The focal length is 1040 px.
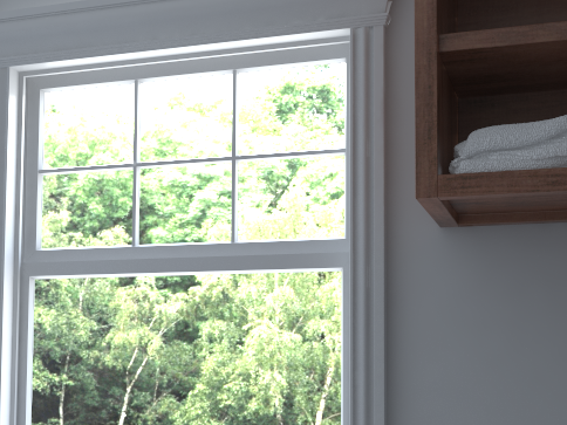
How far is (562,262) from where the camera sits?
7.06 feet

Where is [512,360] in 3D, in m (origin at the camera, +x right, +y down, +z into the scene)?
(0.46, 0.30, 2.14)

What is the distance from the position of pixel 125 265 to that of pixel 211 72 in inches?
19.7

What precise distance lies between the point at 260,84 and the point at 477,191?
14430 mm

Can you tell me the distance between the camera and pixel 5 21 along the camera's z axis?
2.54 meters

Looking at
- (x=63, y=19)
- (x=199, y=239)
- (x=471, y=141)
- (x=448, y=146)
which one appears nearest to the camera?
(x=471, y=141)

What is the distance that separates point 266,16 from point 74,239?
43.6 ft

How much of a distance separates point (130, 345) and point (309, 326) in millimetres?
2577

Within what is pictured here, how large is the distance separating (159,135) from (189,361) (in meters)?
3.56

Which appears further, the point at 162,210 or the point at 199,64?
the point at 162,210

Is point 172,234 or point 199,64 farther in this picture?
point 172,234

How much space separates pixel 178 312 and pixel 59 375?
76.6 inches

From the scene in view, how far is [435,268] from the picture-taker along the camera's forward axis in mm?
2213

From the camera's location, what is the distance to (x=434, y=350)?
219cm

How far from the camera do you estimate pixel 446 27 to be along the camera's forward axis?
81.9 inches

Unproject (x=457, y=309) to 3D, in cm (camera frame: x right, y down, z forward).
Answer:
(36, 20, 219)

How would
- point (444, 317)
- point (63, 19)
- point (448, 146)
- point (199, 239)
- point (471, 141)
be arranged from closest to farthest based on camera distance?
point (471, 141) < point (448, 146) < point (444, 317) < point (63, 19) < point (199, 239)

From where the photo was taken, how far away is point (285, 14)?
2.36 meters

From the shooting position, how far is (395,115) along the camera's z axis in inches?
90.1

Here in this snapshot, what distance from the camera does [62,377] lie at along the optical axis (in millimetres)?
14508

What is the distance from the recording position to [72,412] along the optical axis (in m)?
14.4

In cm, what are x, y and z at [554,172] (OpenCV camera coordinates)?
(45, -6, 183)

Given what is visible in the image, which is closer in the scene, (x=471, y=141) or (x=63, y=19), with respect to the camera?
(x=471, y=141)
